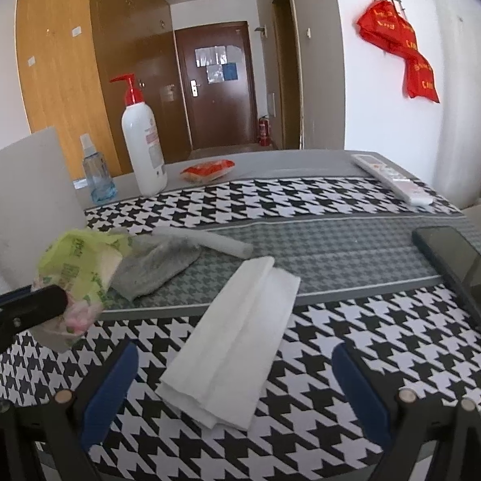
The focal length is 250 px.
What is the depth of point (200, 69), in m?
2.626
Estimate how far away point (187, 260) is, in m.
0.217
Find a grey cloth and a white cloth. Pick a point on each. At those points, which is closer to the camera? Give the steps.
Grey cloth: at (156, 260), depth ≈ 20.8 cm
White cloth: at (214, 379), depth ≈ 12.6 cm
Depths: 12.6 < 20.8
Closer to the camera: white cloth
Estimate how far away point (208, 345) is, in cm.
14.1
